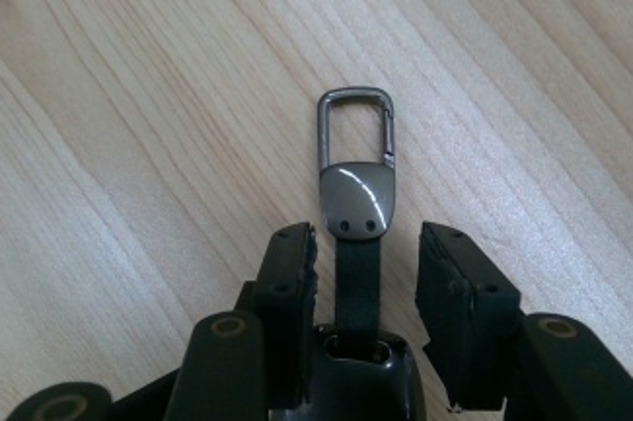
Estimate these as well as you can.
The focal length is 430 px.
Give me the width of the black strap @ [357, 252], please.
About 1 cm.
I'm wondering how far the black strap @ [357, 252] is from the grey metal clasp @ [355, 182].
About 2 cm.
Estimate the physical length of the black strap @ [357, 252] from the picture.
About 3 cm.
